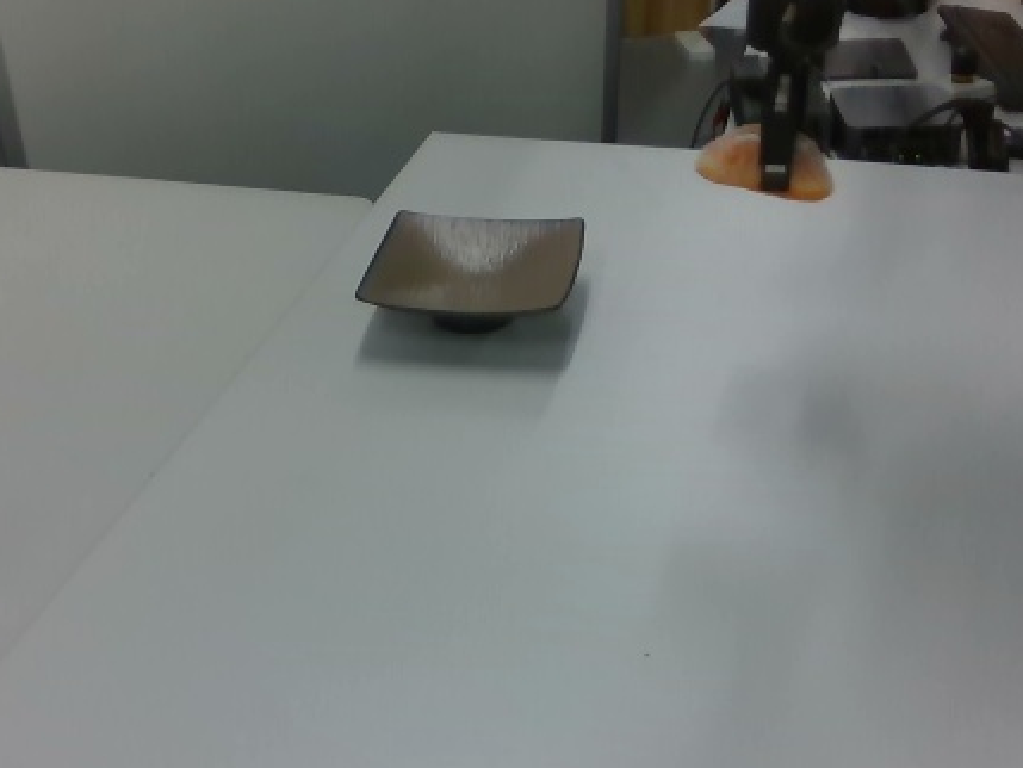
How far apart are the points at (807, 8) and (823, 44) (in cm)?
3.6
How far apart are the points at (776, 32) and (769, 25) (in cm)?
0.8
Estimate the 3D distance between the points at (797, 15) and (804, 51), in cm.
3.0
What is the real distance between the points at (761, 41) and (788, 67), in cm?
3.0
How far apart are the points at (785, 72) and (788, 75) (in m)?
0.003
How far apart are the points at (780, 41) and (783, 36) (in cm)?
0.4
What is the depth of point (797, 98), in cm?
119.9
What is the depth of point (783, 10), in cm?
115.4
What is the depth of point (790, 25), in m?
1.16
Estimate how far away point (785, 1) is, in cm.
115.0
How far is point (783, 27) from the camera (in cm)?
116.0
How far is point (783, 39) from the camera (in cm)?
116.6
